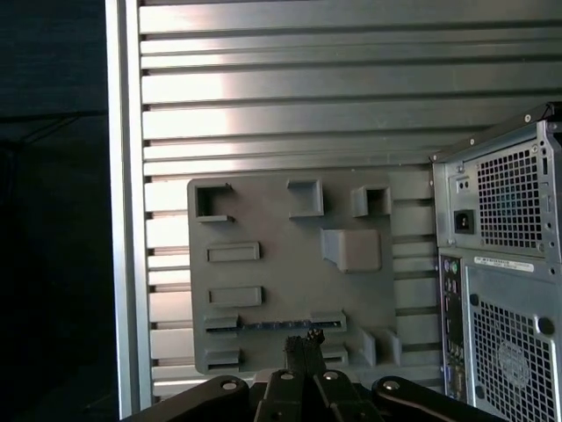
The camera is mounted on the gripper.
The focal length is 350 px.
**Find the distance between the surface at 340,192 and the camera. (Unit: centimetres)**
It's roughly 37.9cm from the lens.

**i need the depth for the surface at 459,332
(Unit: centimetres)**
33.6cm or so.

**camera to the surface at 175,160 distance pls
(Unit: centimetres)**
Approximately 38.3cm.

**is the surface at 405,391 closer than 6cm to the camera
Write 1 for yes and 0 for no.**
0

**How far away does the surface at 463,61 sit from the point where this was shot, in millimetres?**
I'd say 391mm.

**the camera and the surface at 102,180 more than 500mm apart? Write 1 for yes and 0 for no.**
1

